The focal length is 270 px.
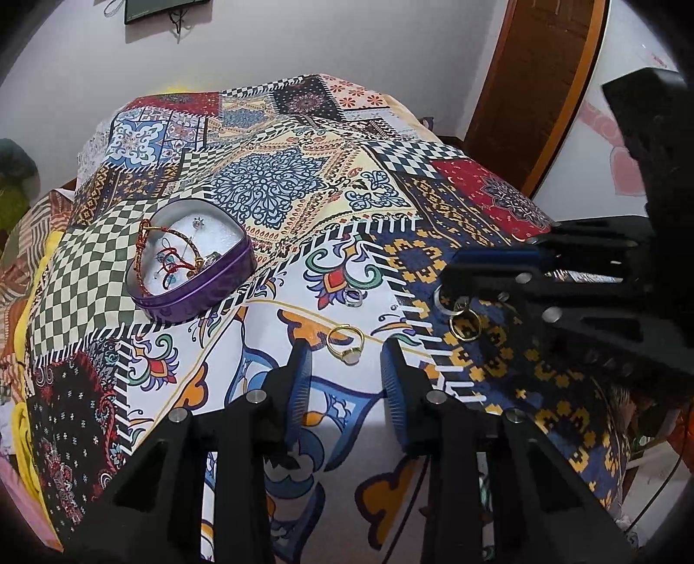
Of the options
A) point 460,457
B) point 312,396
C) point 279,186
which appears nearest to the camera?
point 460,457

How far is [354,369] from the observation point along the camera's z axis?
0.396ft

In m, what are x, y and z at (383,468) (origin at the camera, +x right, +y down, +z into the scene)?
(0.014, 0.074, 0.085)

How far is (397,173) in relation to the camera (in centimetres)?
24.8

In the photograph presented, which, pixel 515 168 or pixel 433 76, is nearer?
pixel 433 76

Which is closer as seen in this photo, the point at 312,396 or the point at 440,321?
the point at 312,396

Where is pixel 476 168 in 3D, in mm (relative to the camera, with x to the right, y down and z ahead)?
(180, -156, 318)

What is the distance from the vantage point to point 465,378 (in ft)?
0.382

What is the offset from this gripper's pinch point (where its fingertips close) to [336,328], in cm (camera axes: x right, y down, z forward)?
(-0.5, -1.0, 0.5)

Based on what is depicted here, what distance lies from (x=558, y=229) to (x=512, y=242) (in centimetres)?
9.8

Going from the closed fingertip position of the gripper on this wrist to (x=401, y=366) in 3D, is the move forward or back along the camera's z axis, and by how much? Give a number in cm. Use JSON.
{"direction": "back", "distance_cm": 3.3}

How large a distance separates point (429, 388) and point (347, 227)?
0.124 meters

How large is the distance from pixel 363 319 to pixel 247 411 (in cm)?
8.2

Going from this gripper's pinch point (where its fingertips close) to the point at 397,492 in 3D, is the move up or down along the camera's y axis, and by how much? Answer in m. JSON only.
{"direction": "down", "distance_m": 0.046}

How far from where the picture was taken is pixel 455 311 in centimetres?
14.4

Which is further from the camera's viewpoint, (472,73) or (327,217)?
(472,73)

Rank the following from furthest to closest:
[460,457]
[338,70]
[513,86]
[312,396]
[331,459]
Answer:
[513,86]
[338,70]
[312,396]
[331,459]
[460,457]

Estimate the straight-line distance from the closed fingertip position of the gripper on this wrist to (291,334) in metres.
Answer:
0.030

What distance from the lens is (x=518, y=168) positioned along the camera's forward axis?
1.461m

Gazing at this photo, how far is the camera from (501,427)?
6.2 centimetres

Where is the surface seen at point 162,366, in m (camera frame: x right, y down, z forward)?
(-0.124, 0.058, 0.140)

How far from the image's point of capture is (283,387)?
8.5 cm

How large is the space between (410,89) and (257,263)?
70.77 inches

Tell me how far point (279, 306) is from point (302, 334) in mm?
24

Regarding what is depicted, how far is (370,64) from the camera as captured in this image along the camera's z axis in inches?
45.78

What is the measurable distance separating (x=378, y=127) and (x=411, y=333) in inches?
20.94

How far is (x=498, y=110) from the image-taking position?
1.435 m
